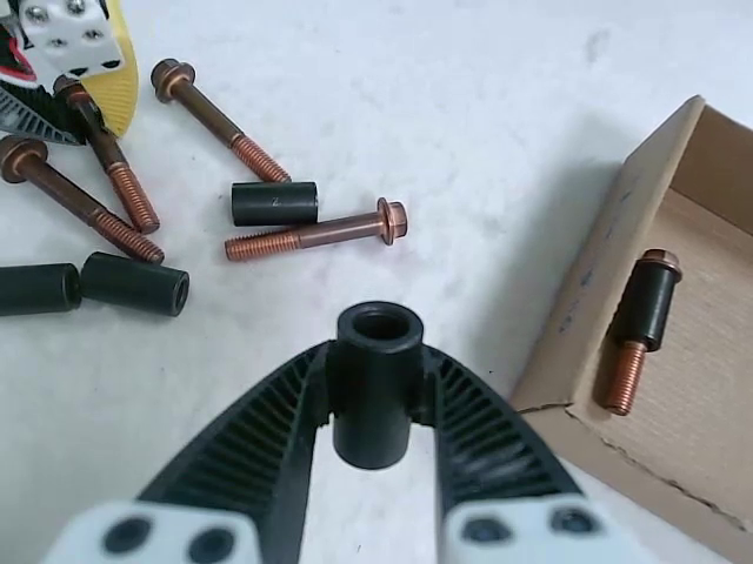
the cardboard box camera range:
221 mm
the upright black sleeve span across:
22 mm
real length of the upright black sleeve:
42 mm
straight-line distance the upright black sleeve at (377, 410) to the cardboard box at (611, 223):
147 mm
